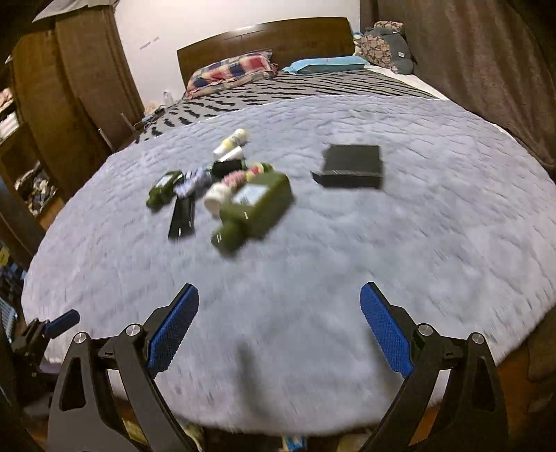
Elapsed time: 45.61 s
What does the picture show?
A two-fingered gripper with blue pads is held over a pale, patterned surface with a cluster of small items and a separate dark box on it, and a bed with pillows is behind.
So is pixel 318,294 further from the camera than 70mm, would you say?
Yes
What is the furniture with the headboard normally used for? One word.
Sleeping
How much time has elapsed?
The elapsed time is 45.61 s.
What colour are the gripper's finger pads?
Blue
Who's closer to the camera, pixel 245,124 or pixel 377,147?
pixel 377,147
